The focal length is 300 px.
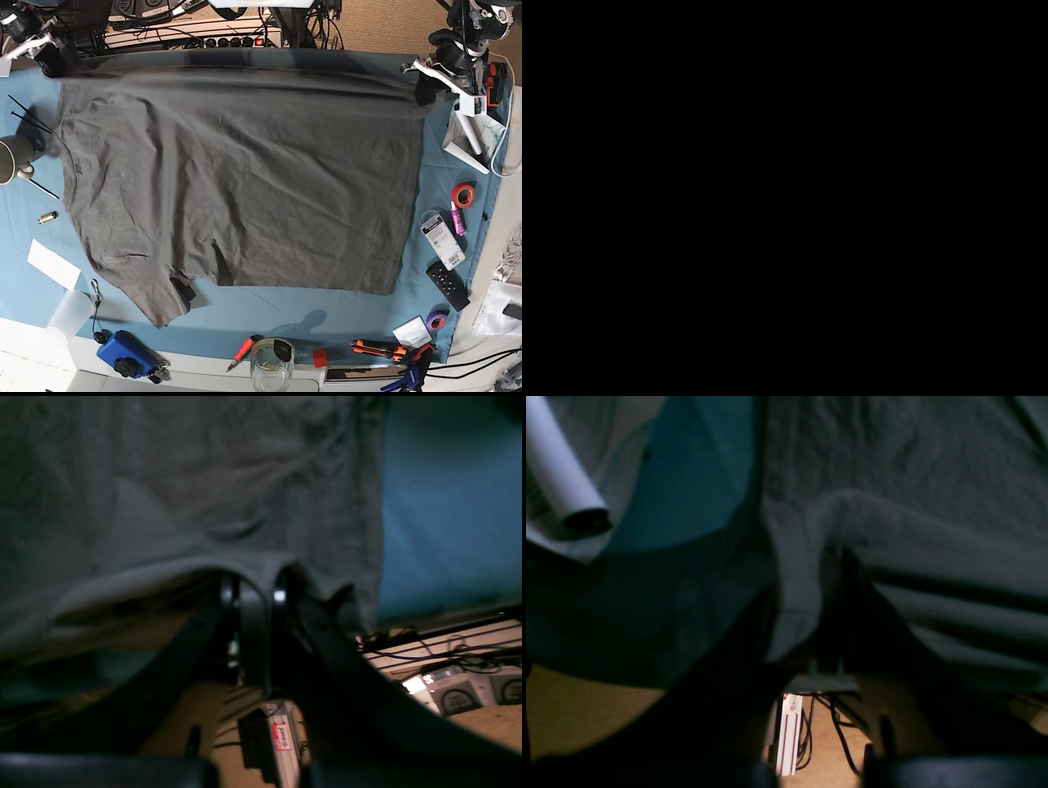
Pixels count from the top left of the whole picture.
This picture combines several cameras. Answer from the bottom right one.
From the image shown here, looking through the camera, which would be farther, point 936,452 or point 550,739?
point 550,739

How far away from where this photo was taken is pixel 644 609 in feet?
0.49

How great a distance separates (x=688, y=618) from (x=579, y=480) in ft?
0.23

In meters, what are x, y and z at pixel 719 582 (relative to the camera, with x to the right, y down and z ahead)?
(-0.032, -0.005, 0.151)

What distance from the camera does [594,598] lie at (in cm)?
14.7

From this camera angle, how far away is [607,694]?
836 mm

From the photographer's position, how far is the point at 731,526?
6.20 inches

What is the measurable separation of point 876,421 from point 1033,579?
0.14 m

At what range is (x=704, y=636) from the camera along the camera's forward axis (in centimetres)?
14.6

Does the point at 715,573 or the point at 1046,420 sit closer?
the point at 715,573

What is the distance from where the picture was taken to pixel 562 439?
0.13 meters

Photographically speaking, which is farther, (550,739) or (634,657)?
(550,739)

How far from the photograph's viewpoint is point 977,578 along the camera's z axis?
0.17m

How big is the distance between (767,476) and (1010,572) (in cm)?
16.1

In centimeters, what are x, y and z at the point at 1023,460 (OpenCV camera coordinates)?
(16.4, -9.2, 18.6)

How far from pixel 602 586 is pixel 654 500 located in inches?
1.83

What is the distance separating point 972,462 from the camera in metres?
0.18
